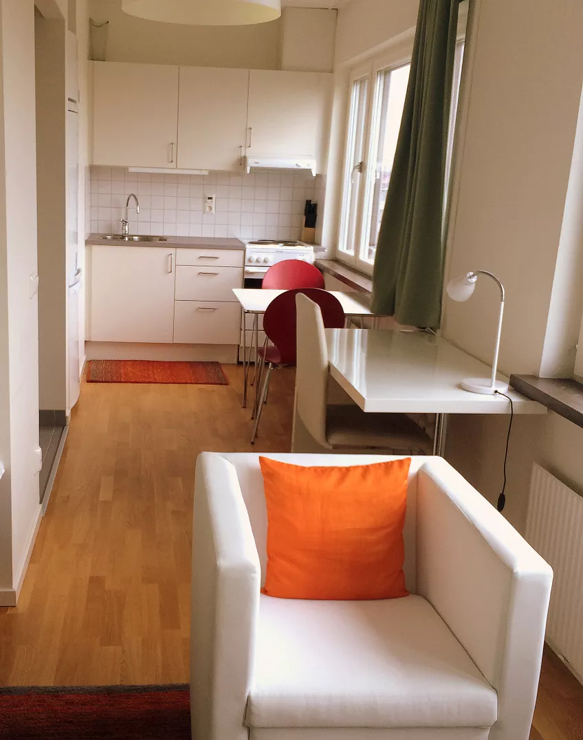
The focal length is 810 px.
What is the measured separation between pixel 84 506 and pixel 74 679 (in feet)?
4.14

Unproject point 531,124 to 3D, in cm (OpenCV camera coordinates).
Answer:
(85, -87, 287)

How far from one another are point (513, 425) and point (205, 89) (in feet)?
13.2

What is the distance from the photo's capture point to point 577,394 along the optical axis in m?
2.57

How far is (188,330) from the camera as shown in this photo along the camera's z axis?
6.10 metres

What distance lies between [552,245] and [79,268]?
3.13 m

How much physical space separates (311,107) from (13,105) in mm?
3894

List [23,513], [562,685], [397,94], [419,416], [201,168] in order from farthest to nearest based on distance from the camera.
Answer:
[201,168], [397,94], [419,416], [23,513], [562,685]

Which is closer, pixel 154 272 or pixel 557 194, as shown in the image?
pixel 557 194

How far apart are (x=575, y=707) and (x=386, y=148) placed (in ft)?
12.5

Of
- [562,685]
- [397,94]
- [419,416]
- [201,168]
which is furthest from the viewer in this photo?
[201,168]

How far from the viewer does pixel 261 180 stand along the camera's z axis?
255 inches

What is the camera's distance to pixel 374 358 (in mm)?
3201

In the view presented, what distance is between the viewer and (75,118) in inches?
181

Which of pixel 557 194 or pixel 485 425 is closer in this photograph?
pixel 557 194

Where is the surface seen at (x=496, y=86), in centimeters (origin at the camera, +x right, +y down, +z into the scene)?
(80, -111, 316)

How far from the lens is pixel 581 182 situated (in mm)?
2615

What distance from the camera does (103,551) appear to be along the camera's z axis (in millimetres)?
3094

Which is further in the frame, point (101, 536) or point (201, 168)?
point (201, 168)

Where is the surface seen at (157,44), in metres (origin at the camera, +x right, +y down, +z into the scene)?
(-1.03, -2.50, 6.21)

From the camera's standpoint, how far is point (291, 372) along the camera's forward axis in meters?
6.12

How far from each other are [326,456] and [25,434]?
4.07 feet

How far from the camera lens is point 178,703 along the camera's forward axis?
7.29ft
